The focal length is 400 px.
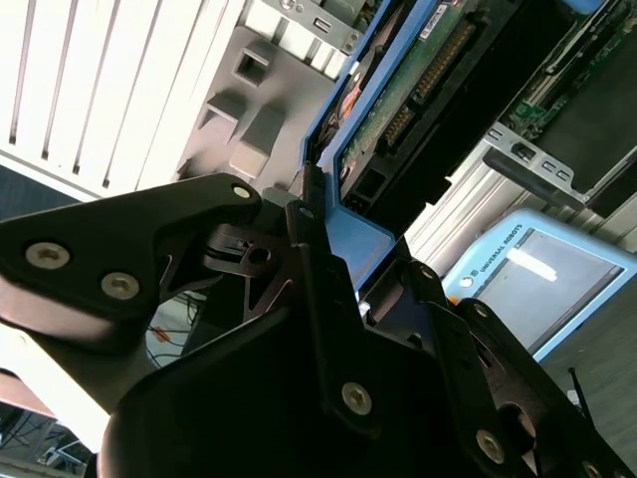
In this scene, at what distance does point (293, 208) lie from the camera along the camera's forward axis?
0.115 m

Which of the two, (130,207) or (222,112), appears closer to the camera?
(130,207)

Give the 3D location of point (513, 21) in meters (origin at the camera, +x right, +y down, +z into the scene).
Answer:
(0.052, -0.057, 0.103)

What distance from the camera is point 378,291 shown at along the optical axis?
0.134 meters

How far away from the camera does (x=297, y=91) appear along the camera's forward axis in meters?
0.439

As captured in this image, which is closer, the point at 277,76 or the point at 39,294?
the point at 39,294

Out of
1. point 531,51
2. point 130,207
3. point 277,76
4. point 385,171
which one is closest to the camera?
point 130,207

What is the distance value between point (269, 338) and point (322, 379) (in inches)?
0.65

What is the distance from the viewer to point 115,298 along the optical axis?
65mm

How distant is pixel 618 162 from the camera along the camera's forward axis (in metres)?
0.303

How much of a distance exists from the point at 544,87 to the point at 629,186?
0.527 feet

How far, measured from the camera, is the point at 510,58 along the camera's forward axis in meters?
0.107

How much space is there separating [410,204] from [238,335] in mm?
79

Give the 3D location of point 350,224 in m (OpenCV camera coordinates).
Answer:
(0.011, -0.004, 0.130)

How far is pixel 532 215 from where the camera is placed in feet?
1.560

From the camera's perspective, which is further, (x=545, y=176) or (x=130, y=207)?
(x=545, y=176)

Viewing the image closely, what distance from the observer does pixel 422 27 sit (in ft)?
0.437

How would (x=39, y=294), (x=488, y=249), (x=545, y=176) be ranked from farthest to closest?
(x=488, y=249)
(x=545, y=176)
(x=39, y=294)

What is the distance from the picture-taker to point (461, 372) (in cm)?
8.5

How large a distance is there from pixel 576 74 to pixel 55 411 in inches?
19.95

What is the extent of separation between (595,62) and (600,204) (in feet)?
0.604

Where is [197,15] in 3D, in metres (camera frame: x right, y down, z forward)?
(-0.126, -0.232, 0.409)

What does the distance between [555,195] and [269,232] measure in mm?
320
